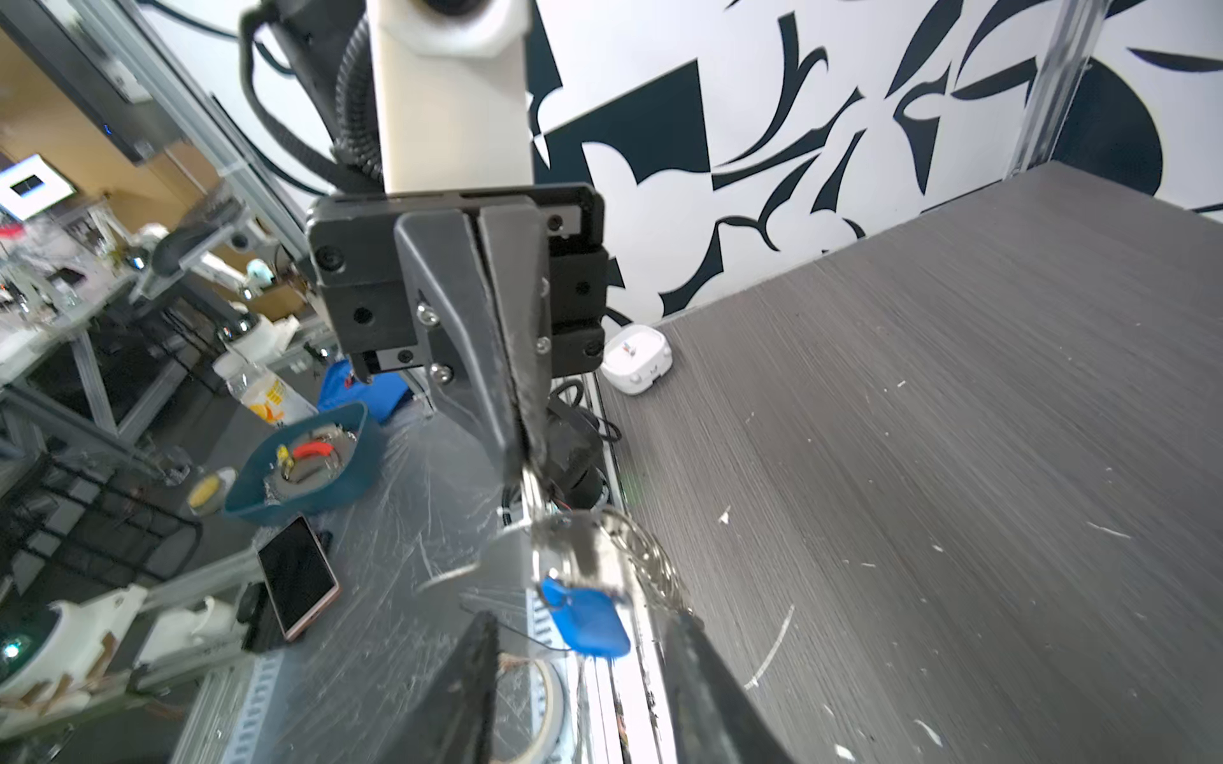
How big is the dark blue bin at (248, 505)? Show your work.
True span: about 25.5 cm
Edges: (228, 493), (384, 441)
Span in pixels = sqrt((384 - 228)^2 + (493 - 441)^2) = 164 px
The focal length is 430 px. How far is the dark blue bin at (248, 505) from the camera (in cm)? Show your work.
Depth = focal length * true span / span in pixels = 430 * 25.5 / 164 = 66.9 cm
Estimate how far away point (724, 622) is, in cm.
39.4
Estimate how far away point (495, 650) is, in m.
0.08
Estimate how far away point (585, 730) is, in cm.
37.8
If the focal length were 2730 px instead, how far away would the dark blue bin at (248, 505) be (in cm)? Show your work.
Depth = focal length * true span / span in pixels = 2730 * 25.5 / 164 = 424.5 cm
